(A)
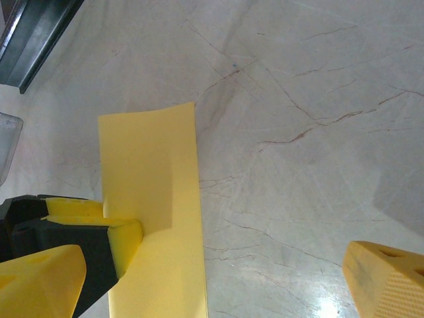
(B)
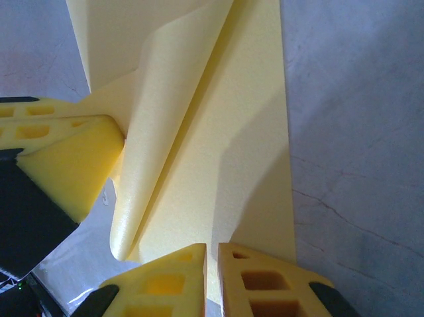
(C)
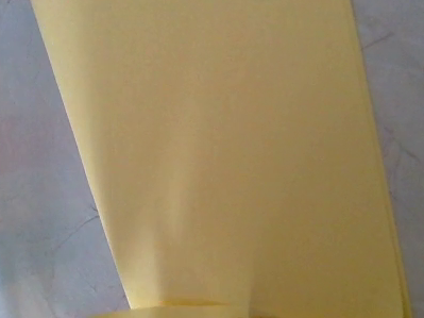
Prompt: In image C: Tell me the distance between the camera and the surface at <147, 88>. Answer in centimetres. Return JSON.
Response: {"result_cm": 10.0}

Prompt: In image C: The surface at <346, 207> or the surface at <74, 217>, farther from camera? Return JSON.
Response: {"result": "surface at <74, 217>"}

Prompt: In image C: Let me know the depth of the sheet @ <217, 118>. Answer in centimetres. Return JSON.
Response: {"result_cm": 8.4}

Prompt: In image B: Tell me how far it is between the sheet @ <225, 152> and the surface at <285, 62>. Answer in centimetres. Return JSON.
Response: {"result_cm": 3.1}

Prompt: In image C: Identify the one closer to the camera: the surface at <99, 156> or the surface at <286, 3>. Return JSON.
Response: {"result": "surface at <286, 3>"}

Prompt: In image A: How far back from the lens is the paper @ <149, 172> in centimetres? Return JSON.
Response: {"result_cm": 19.5}

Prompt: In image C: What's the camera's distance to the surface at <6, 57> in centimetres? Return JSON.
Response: {"result_cm": 16.8}

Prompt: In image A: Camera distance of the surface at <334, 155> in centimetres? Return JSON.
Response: {"result_cm": 12.3}

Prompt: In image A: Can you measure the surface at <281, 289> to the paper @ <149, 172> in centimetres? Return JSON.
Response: {"result_cm": 11.7}

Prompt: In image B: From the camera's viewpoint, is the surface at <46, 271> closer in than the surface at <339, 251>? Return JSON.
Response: {"result": false}

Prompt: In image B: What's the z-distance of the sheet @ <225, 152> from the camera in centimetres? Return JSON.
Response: {"result_cm": 8.0}

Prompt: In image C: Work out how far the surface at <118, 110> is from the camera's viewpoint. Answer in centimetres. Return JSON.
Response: {"result_cm": 11.3}

